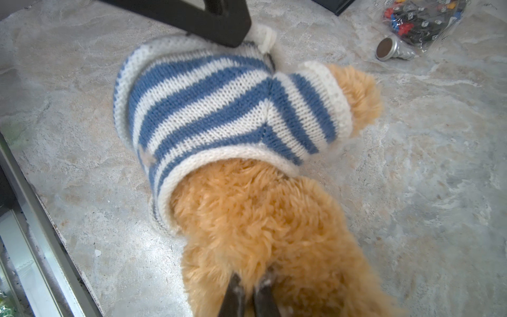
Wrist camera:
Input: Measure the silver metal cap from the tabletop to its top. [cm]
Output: 2.8 cm.
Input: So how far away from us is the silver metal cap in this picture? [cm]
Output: 25.7 cm.
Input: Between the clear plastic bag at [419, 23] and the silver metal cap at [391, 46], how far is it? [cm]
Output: 6.5 cm.
